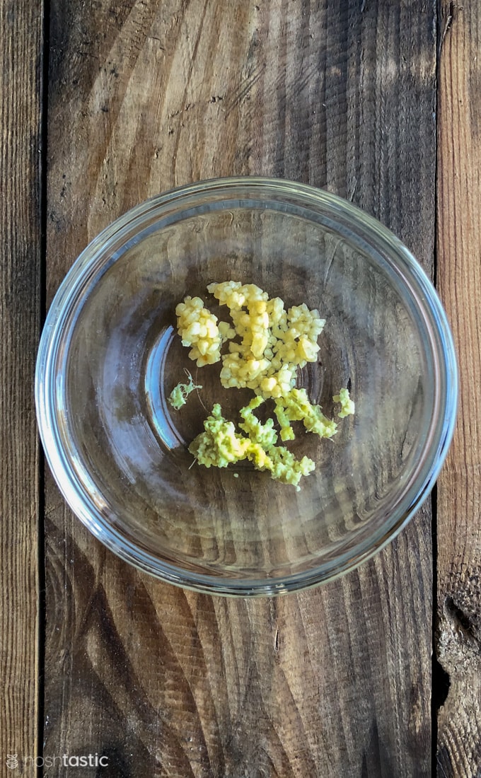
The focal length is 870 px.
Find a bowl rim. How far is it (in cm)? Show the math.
Pixel: (51, 381)
Edge pixels: (41, 440), (449, 328)
Size in the image = sqrt((449 - 41)**2 + (440 - 328)**2) = 423 px
Physical size ~ 14.7 cm
Distance = focal length * physical size / size in the image = 870 * 14.7 / 423 = 30.2 cm
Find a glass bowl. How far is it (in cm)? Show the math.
Pixel: (148, 361)
Edge pixels: (42, 426), (453, 349)
Size in the image = sqrt((453 - 42)**2 + (426 - 349)**2) = 418 px
Physical size ~ 15.3 cm
Distance = focal length * physical size / size in the image = 870 * 15.3 / 418 = 31.8 cm
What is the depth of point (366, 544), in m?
0.305
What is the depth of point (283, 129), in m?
0.318
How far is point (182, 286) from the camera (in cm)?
32.2
